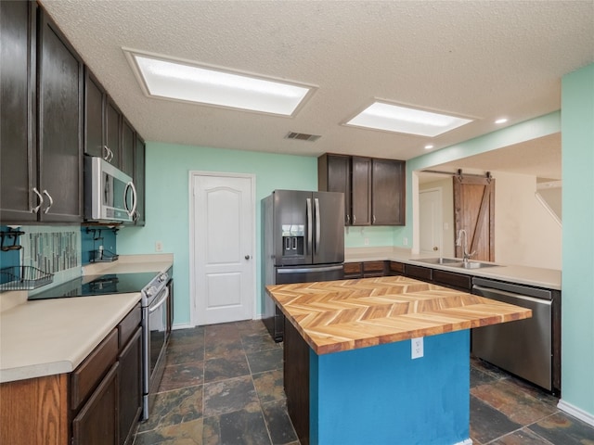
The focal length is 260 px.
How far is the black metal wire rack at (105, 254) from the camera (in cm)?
273.2
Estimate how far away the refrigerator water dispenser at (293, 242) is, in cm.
316.6
